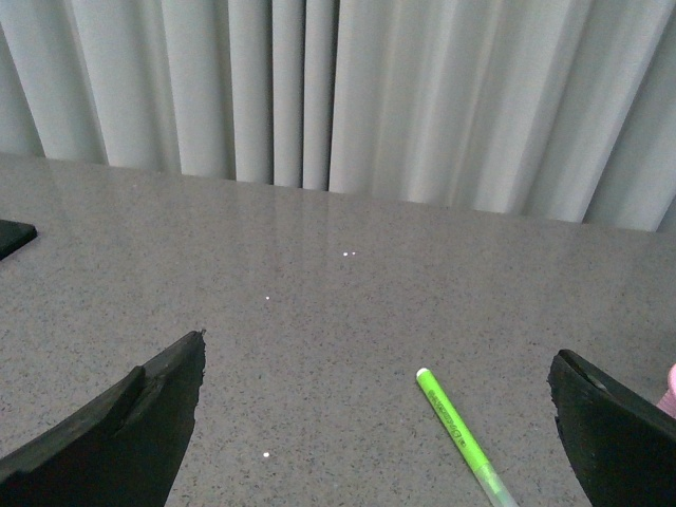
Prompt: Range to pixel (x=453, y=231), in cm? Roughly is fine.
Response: 63

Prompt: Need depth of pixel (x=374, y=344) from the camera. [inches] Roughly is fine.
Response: 17

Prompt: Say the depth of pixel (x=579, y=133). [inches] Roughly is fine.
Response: 25

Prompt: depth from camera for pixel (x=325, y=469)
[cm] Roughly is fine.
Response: 31

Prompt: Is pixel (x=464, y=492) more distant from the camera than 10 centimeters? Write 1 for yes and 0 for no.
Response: 1

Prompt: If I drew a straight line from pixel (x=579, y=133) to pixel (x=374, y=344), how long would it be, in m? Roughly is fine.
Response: 0.47

